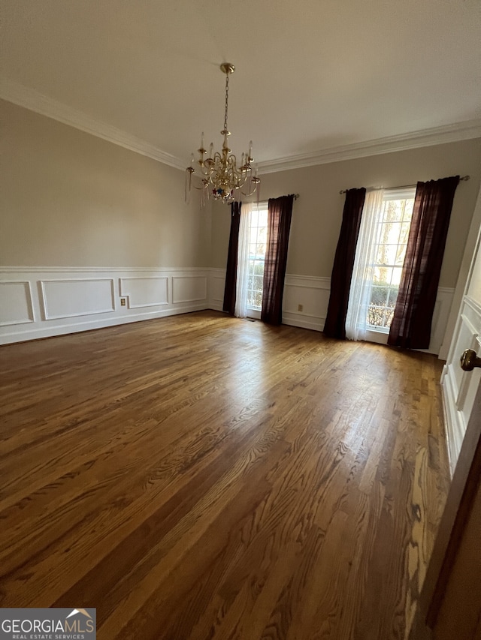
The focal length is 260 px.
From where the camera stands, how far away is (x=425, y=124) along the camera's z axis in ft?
9.96

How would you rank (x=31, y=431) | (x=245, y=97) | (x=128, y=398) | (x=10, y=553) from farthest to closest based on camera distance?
(x=245, y=97)
(x=128, y=398)
(x=31, y=431)
(x=10, y=553)

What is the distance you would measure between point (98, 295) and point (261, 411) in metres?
3.15

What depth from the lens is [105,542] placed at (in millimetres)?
1007

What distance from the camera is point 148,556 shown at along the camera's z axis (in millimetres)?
969

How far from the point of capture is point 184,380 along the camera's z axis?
7.83 feet

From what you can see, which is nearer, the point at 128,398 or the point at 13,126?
the point at 128,398

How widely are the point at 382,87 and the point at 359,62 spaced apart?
1.49ft

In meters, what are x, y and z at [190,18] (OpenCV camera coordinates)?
(-0.36, -2.17, 1.84)

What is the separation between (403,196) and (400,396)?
9.02 ft

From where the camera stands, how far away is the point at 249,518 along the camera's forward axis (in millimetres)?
1139

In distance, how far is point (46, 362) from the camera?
263 cm

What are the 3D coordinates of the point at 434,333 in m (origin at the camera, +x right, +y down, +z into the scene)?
(2.53, 0.18, 3.37)

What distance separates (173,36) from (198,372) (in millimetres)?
2786

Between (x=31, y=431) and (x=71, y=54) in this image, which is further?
(x=71, y=54)

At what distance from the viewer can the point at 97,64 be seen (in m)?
2.33

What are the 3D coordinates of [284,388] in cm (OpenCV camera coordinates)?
(40, 62, 232)

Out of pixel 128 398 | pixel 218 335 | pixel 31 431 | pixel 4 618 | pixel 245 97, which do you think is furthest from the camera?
pixel 218 335

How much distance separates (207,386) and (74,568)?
1435 mm

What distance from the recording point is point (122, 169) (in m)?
3.78

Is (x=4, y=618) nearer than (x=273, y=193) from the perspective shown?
Yes

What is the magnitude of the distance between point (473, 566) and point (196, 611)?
0.81 metres

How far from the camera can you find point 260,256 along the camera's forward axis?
4.86 metres
